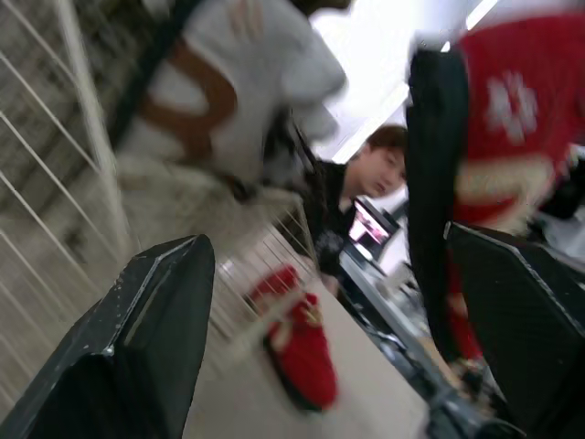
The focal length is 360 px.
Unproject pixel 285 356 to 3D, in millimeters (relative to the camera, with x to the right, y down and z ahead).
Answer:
(-10, 155, 399)

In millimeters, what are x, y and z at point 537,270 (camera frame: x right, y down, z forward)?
(46, 10, 67)

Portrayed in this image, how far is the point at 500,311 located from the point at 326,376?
350 mm

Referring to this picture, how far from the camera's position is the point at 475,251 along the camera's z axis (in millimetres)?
87

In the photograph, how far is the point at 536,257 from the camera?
0.071 meters

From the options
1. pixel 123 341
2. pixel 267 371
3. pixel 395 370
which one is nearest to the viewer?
pixel 123 341

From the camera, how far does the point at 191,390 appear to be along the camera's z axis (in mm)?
77

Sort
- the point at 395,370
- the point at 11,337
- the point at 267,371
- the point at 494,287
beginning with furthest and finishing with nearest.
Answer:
the point at 395,370, the point at 267,371, the point at 11,337, the point at 494,287

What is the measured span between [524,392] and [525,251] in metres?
0.027

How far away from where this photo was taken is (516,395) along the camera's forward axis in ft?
0.234

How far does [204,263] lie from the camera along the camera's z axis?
9.1 centimetres

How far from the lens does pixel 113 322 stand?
59mm

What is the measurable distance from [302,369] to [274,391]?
0.146 ft

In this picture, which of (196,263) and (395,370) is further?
(395,370)

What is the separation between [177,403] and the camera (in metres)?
0.069

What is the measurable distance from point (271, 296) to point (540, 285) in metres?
0.430

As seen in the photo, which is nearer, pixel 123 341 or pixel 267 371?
pixel 123 341

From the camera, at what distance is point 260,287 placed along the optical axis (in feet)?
1.644

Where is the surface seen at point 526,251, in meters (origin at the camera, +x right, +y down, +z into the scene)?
(0.047, 0.007, 0.073)

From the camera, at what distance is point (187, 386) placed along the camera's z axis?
0.245 feet

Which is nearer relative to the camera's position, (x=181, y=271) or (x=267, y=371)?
(x=181, y=271)

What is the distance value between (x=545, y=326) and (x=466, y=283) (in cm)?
3.0
